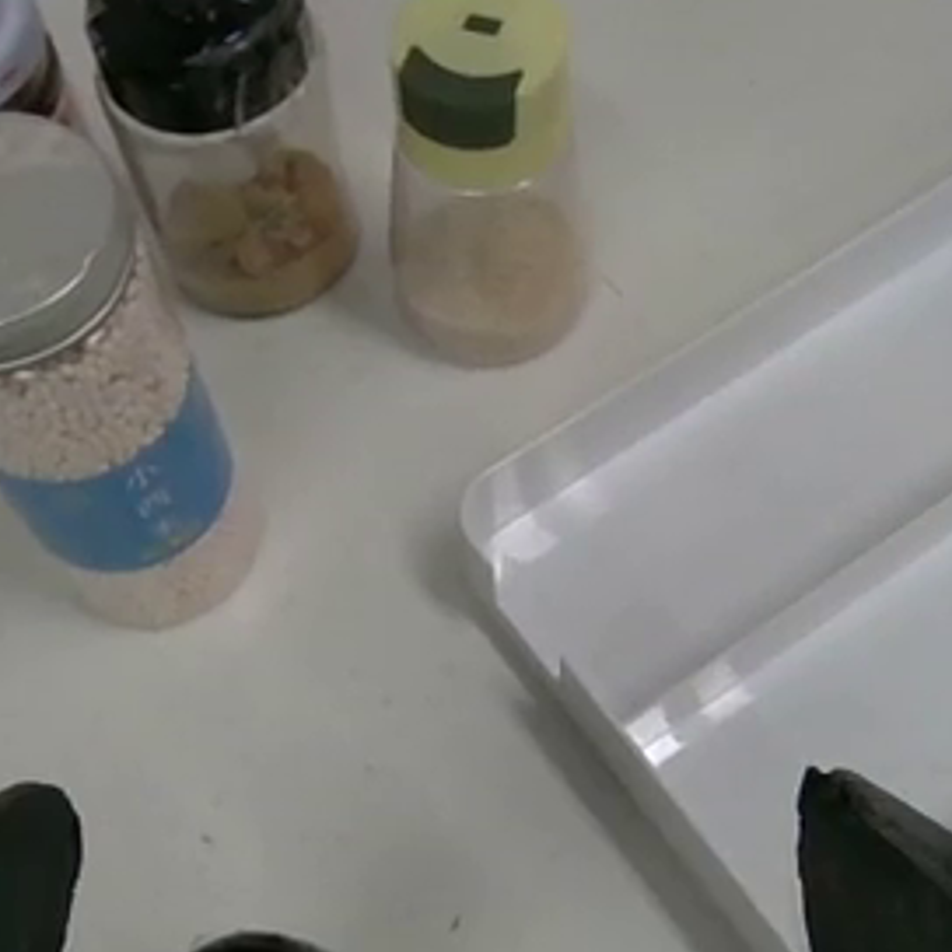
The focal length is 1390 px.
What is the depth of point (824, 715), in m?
0.384
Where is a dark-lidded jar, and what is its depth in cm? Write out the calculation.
Pixel: (201, 26)
Opposite edges: (101, 102), (321, 58)
Span in pixels = sqrt((321 - 101)^2 + (102 - 58)^2) = 224 px
Physical span: about 6.0 cm
Distance from the camera = focal length * physical span / span in pixels = 1390 * 6.0 / 224 = 37.2 cm
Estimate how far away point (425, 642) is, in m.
0.402
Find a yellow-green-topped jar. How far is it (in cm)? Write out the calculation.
Pixel: (488, 225)
Opposite edges: (393, 169), (572, 169)
Span in pixels = 572 - 393 = 179 px
Physical span: about 4.9 cm
Distance from the camera = focal length * physical span / span in pixels = 1390 * 4.9 / 179 = 38.1 cm
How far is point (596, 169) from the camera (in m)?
0.466
